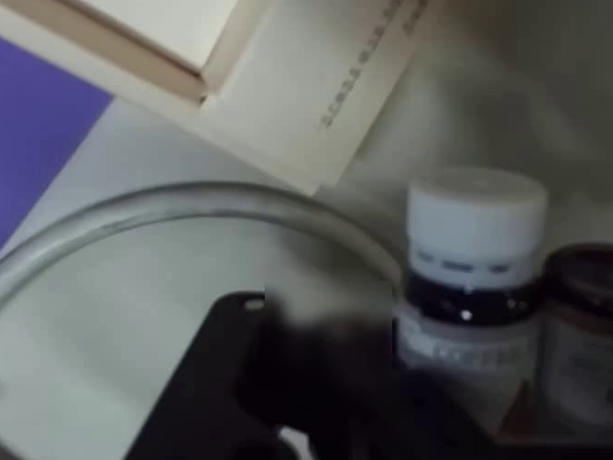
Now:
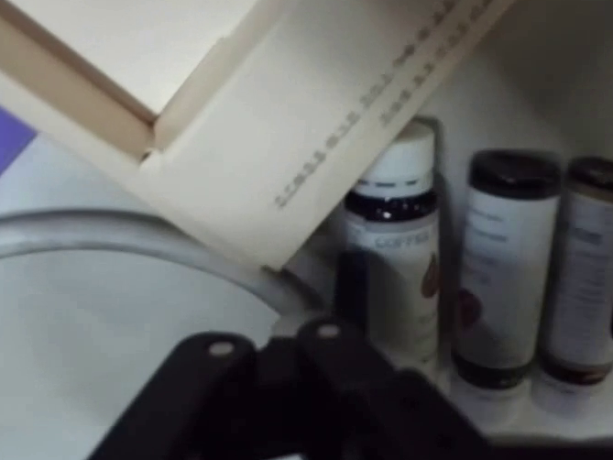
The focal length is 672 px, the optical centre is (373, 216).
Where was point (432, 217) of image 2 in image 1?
moved
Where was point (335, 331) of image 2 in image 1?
on the gripper
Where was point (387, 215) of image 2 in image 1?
moved
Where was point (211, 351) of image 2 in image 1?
on the gripper
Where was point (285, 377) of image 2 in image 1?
on the gripper
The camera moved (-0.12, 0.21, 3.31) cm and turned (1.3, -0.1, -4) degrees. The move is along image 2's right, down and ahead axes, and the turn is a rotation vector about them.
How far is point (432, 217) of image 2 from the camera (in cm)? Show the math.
Same point in image 1: it moved, so can't triangulate
Depth: about 17.2 cm
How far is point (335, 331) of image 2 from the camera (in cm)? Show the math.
Same point in image 1: it moves with the camera, so can't triangulate
Depth: about 12.2 cm
